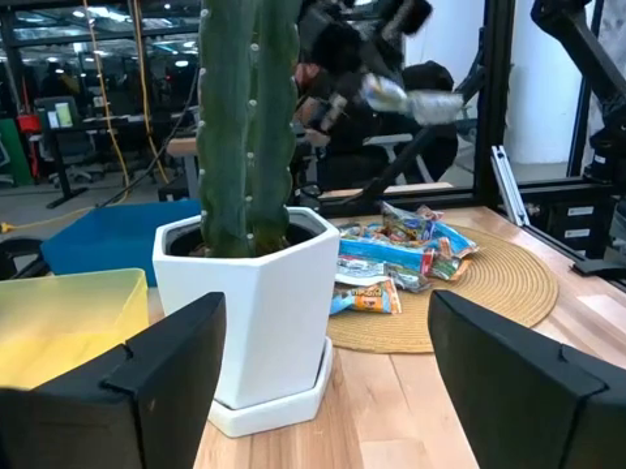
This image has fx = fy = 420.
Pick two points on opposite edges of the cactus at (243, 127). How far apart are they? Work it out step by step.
Actual size ≈ 6.2 cm
Edge pixels: (198, 127), (291, 129)
Size in pixels = √((291 - 198)² + (129 - 127)²) = 93 px
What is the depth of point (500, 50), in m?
0.684
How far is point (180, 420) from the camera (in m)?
0.076
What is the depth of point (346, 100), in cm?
50.9
